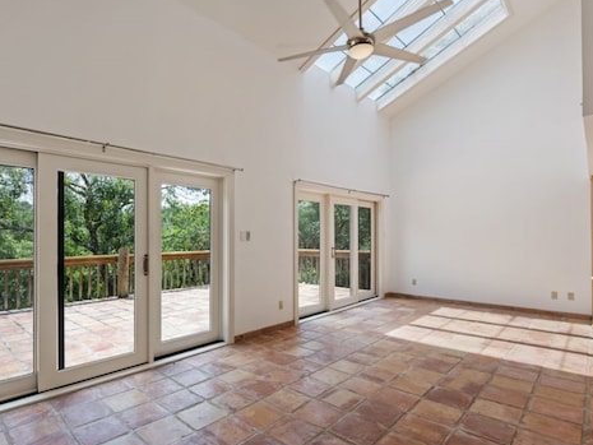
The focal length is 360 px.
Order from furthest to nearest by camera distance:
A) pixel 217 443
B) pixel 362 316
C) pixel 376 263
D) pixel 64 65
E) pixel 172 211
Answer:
pixel 376 263 → pixel 362 316 → pixel 172 211 → pixel 64 65 → pixel 217 443

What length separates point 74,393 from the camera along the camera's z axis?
2.71 metres

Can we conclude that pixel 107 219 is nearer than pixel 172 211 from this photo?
Yes

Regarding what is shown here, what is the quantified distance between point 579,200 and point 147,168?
6.12m

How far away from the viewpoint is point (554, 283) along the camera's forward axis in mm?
6041

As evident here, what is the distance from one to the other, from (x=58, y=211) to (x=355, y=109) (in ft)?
16.9

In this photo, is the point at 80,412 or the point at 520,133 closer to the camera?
the point at 80,412

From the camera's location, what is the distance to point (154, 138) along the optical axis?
11.2 feet

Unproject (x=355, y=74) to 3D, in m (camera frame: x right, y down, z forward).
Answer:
(0.92, -2.40, 6.15)

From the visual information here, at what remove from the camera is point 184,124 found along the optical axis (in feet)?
12.1

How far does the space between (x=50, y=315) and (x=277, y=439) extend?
80.2 inches

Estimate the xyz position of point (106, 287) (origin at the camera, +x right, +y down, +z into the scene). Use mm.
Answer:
(-1744, 596, 3104)

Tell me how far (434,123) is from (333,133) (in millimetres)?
2277

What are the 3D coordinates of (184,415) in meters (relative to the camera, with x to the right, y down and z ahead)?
(-0.82, 1.39, 2.48)

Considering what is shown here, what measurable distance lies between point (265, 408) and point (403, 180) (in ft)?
19.0

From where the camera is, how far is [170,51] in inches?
141

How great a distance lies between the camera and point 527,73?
6323 mm

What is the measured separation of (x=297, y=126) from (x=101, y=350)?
149 inches

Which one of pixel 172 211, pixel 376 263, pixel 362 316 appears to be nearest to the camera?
pixel 172 211

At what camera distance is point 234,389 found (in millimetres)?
2927

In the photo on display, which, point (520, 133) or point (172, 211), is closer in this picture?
point (172, 211)

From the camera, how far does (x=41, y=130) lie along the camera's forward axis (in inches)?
103

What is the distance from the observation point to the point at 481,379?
3.39m
